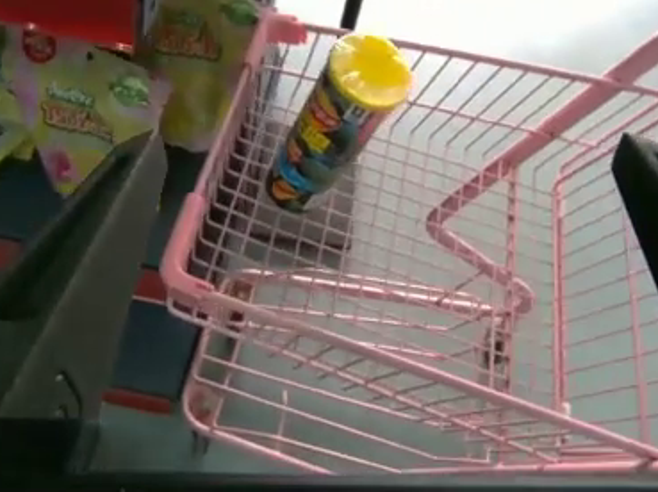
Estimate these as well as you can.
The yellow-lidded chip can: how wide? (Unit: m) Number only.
0.060

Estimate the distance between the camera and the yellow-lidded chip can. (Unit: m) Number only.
0.449

